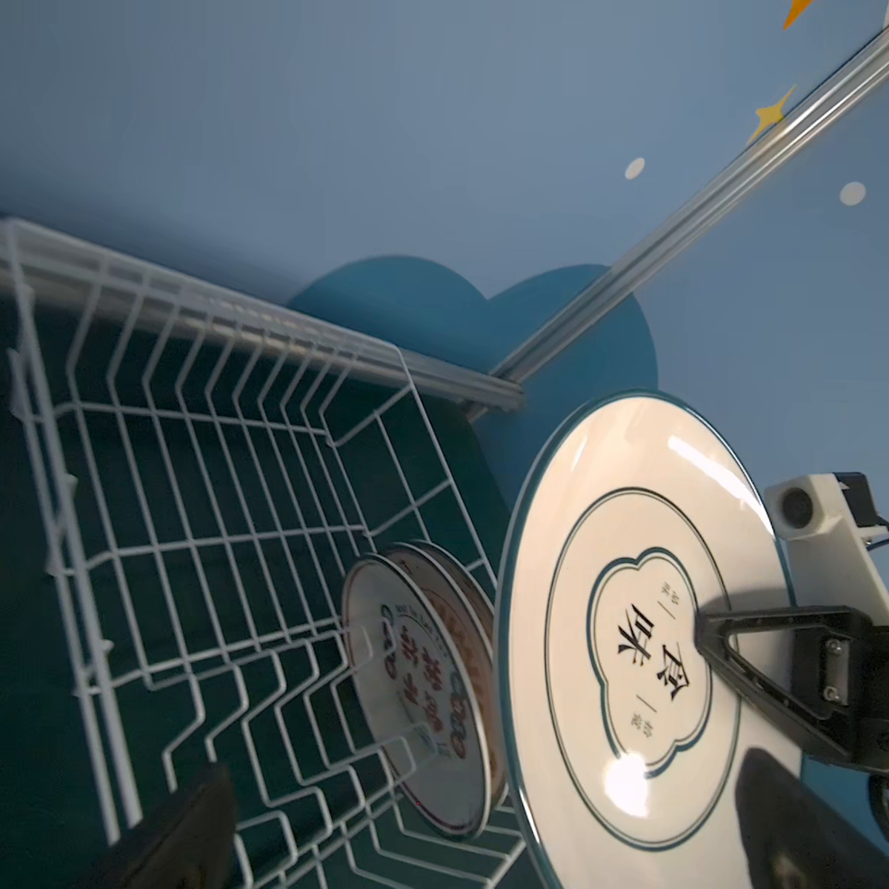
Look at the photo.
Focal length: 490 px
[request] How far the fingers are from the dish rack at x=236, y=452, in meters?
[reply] 0.430 meters.
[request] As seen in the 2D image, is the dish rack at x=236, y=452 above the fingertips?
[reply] Yes.
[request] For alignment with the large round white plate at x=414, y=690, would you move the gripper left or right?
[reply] Left.
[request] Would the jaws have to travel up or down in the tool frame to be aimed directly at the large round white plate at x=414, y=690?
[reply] Down.
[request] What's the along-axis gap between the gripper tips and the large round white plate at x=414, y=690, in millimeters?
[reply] 225 millimeters.
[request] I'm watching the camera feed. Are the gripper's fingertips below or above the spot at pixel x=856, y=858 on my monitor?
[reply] Above.
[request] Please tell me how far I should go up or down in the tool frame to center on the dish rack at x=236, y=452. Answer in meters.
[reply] 0.082 meters down.
